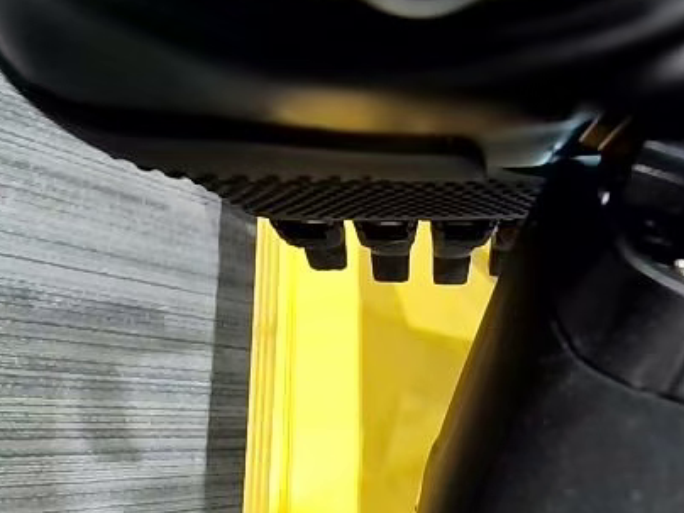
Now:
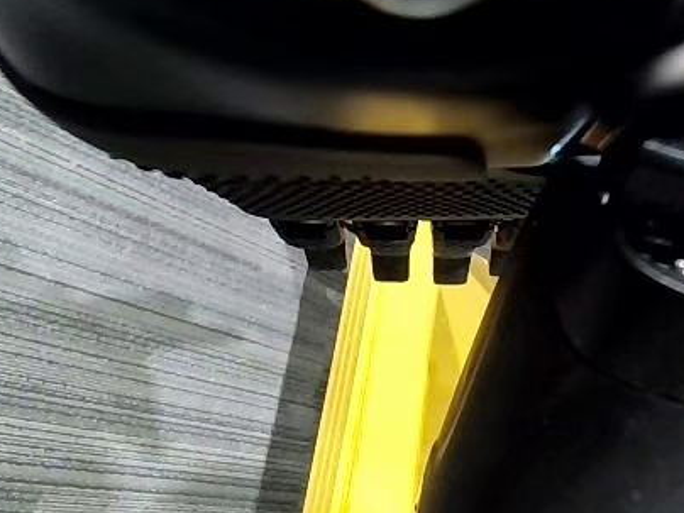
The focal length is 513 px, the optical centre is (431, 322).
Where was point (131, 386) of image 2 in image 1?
[43, 346]
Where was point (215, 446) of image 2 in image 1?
[151, 400]
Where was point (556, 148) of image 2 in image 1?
on the gripper
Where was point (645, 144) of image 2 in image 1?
on the gripper
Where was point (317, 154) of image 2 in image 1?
on the gripper
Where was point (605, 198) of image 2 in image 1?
on the gripper
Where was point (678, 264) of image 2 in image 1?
on the gripper
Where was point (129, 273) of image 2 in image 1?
[18, 226]
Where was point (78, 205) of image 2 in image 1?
out of view
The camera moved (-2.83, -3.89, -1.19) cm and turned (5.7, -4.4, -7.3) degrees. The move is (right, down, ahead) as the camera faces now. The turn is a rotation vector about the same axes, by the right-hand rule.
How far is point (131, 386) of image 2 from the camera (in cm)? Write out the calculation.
In image 1: (43, 346)
Lens distortion: small
With the camera's turn undone = (43, 346) rotated by (-5.7, 4.4, 7.3) degrees = (97, 350)
Parallax in y = 350 − 386 = -36 px
Pixels from centre = 350 − 322 = 28 px
Depth = (focal length × move down − pixels from centre × move ahead) / parallax = (513 × (-3.89) − 28 × (-1.19)) / (-36) = (-1995.57 − (-33.32)) / (-36) = -1962.25 / (-36) = 54.5 cm
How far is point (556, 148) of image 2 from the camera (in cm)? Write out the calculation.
In image 1: it moves with the camera, so can't triangulate
Depth ≈ 6.0 cm
